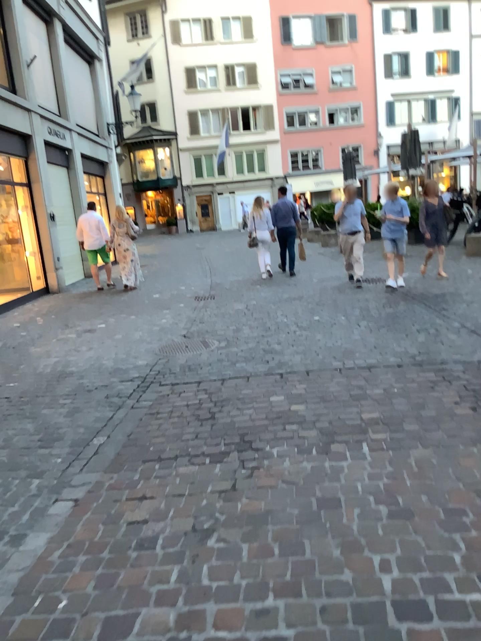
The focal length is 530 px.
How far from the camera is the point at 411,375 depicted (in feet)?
12.7

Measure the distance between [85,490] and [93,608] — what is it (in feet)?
3.04

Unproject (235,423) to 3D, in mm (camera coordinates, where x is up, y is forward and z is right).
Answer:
(-696, 3373, -25)

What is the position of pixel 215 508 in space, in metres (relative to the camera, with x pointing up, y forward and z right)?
(-0.88, 2.41, -0.11)

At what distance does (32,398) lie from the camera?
4297mm

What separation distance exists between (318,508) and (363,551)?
1.10ft

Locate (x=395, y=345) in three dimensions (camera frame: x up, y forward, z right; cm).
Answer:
(-28, 465, 137)

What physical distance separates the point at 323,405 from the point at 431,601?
1803 mm

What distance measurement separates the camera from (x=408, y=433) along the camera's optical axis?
2934 millimetres

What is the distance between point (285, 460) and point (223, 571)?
87 centimetres

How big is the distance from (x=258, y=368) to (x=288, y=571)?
2596 millimetres

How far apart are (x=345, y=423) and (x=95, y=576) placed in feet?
5.47

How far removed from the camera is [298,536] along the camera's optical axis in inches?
83.6

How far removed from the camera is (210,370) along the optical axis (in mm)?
4574

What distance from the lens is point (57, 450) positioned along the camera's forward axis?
3293 millimetres

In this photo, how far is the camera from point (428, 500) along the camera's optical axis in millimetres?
2281

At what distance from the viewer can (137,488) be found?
8.86ft

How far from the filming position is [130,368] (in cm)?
491
